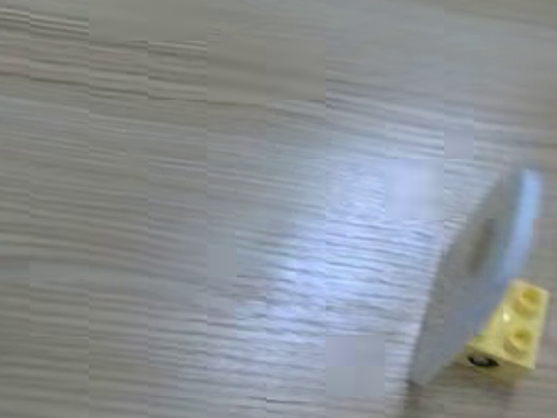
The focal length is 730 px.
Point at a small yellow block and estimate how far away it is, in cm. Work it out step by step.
Location: (511, 328)
Endpoints: (498, 364), (518, 279)
Size in the image = √((518 − 498)² + (364 − 279)²) = 87 px
Physical size ≈ 3.2 cm
Depth = focal length × physical size ÷ size in the image = 730 × 3.2 ÷ 87 = 26.9 cm
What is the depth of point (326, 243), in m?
0.290
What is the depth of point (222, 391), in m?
0.254
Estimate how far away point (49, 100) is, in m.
0.300
